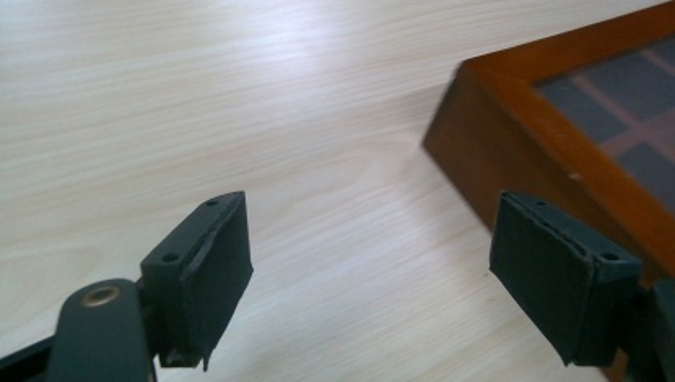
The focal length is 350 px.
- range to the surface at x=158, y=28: 24.8 cm
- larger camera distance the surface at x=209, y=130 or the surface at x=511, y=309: the surface at x=209, y=130
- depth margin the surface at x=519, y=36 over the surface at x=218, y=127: 9.3 cm
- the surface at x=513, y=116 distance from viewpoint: 15.5 cm
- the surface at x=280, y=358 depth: 14.6 cm
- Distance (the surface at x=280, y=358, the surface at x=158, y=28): 23.5 cm
